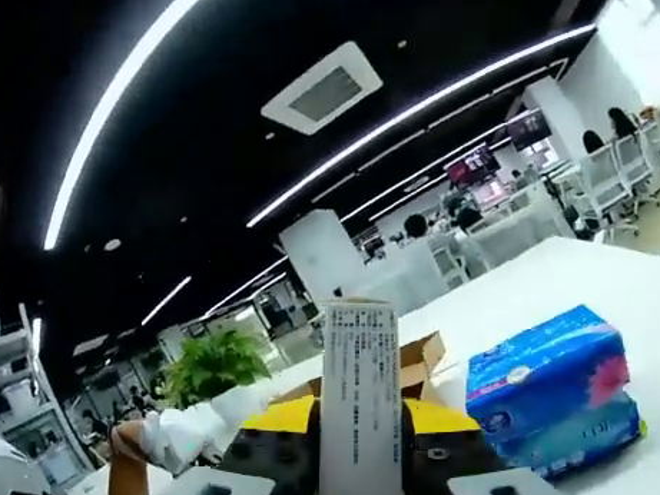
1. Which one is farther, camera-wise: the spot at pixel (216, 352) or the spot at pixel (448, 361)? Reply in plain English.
Depth comparison of the spot at pixel (216, 352) and the spot at pixel (448, 361): the farther is the spot at pixel (216, 352).
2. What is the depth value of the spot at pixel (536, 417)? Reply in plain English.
Judging by eye, the spot at pixel (536, 417) is 6.3 inches from the camera.
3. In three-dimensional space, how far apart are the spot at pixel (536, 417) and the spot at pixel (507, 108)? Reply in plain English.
distance from the spot at pixel (536, 417) to the spot at pixel (507, 108) is roughly 220.6 inches
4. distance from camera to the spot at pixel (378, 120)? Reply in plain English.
Judging by eye, the spot at pixel (378, 120) is 135.9 inches from the camera.
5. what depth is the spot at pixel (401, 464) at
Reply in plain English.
From the viewpoint of this photo, the spot at pixel (401, 464) is 3.1 inches away.
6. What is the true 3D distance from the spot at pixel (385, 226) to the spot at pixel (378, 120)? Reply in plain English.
The estimated distance from the spot at pixel (378, 120) to the spot at pixel (385, 226) is 68.6 inches.
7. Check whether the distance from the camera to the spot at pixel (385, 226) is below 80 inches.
No.
